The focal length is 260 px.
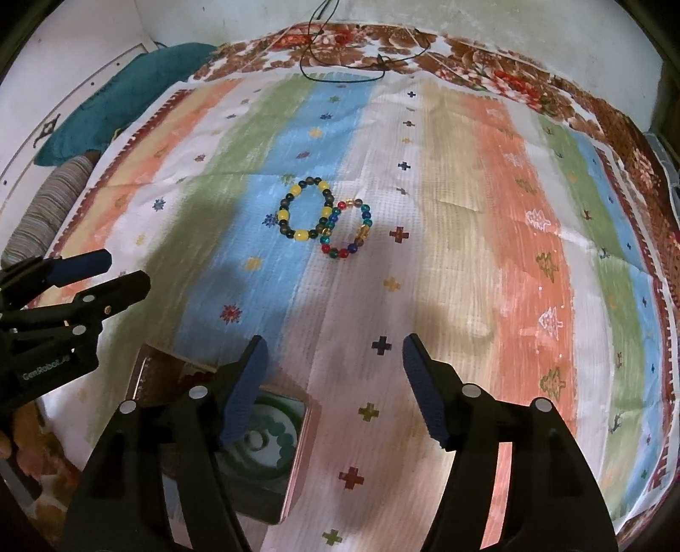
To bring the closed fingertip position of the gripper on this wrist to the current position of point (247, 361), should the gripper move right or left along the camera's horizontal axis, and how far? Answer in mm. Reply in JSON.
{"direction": "left", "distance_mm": 36}

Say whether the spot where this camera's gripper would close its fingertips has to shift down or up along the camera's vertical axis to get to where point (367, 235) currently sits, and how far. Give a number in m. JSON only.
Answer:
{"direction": "up", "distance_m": 0.079}

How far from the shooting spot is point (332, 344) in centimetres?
21.7

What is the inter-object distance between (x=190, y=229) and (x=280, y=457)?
273mm

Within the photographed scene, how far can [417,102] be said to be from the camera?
15.40 inches

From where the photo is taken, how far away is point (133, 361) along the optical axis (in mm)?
206

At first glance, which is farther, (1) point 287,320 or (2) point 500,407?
(1) point 287,320

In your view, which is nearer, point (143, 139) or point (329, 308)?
point (329, 308)

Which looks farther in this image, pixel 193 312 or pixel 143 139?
pixel 143 139

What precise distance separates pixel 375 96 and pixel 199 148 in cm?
33.5

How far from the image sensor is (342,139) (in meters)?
0.341

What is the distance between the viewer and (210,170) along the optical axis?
1.103ft

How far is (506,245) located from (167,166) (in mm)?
524

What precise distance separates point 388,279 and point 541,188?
0.303 meters

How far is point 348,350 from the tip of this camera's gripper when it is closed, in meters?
0.087

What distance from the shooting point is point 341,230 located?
10.54 inches

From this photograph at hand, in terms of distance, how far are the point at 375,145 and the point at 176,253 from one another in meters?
0.297

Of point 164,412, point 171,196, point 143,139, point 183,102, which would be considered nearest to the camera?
point 164,412

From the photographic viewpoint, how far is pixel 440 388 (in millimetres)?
75

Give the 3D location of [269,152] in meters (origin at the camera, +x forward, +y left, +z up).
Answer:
(0.341, 0.102, 0.183)

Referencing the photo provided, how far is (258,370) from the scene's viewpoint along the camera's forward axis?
0.311 feet

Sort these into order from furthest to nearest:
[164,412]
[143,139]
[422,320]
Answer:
[143,139]
[422,320]
[164,412]

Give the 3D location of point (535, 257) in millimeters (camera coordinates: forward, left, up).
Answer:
(240, -228, 24)

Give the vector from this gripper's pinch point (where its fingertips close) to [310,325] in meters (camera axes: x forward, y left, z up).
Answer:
(0.097, 0.026, -0.005)

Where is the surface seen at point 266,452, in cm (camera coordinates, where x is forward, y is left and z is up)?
(17.5, 6.0, -14.5)

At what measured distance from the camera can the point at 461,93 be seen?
42.3 cm

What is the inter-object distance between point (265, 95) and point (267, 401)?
546 millimetres
